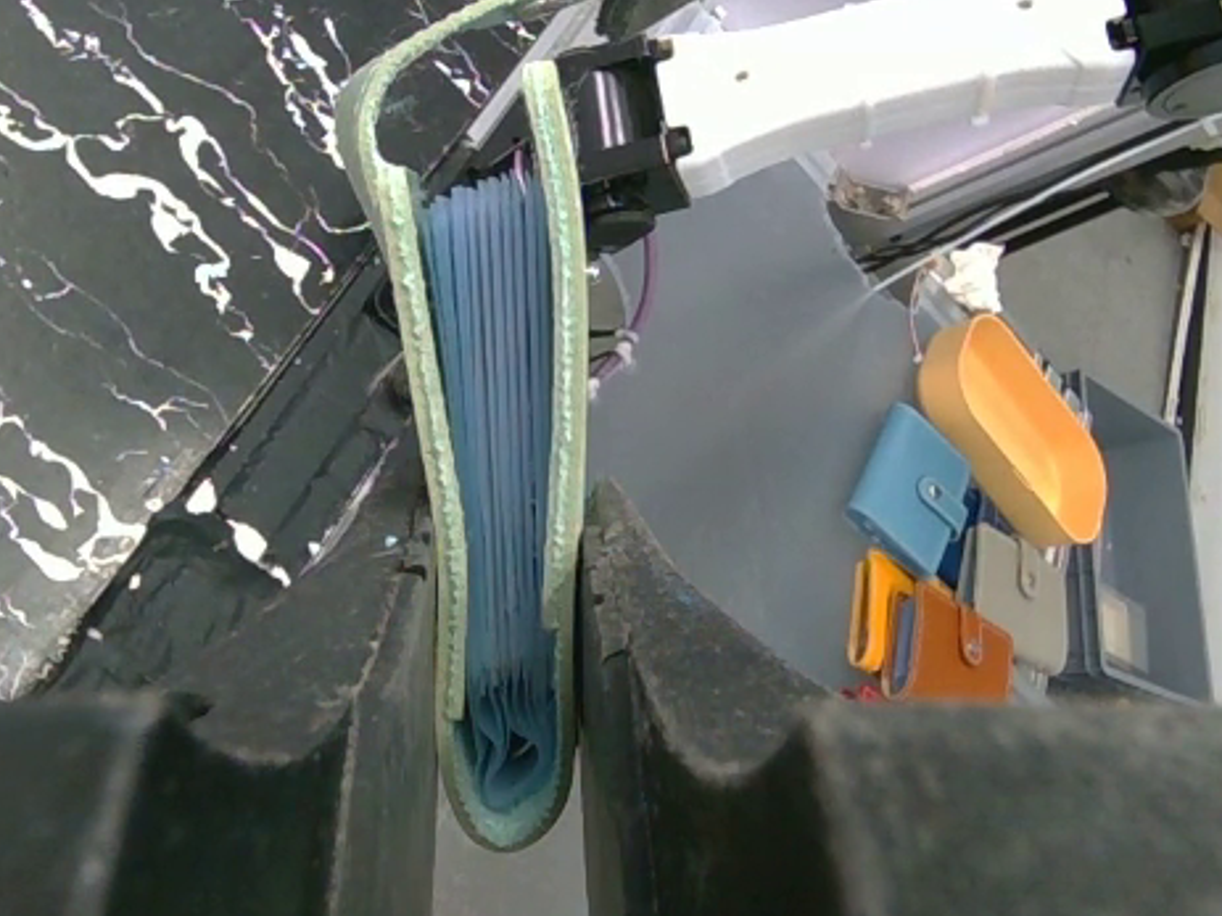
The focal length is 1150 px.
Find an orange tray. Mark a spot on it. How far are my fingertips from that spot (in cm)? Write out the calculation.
Where the fingertips would meet: pixel (510, 474), depth ≈ 14.9 cm
Orange tray: pixel (996, 407), depth ≈ 82.6 cm
Ahead = object depth − fingertip depth = 82.6 − 14.9 = 67.7 cm
Right of the fingertips ≈ 34.2 cm
Down from the fingertips ≈ 3.3 cm
Distance = √(ahead² + right² + down²) = √(67.7² + 34.2² + 3.3²) = 75.9 cm
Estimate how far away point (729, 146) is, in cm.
50.7
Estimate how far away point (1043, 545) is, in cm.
85.0
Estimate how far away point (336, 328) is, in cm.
56.0
